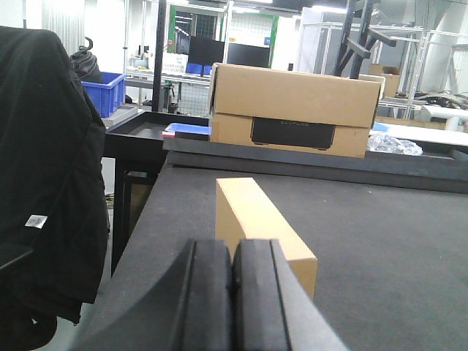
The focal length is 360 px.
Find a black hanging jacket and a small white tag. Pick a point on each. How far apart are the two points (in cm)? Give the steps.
Black hanging jacket: at (44, 168), depth ≈ 85.4 cm
Small white tag: at (35, 220), depth ≈ 83.6 cm
Difference in the image plane ≈ 11.9 cm
Depth difference = 85.4 - 83.6 = 1.8 cm
Distance = √(difference in the image plane² + depth difference²) = √(11.9² + 1.8²) = 12.0 cm
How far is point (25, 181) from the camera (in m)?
0.846
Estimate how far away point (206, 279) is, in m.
0.087
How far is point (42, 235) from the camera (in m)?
0.841
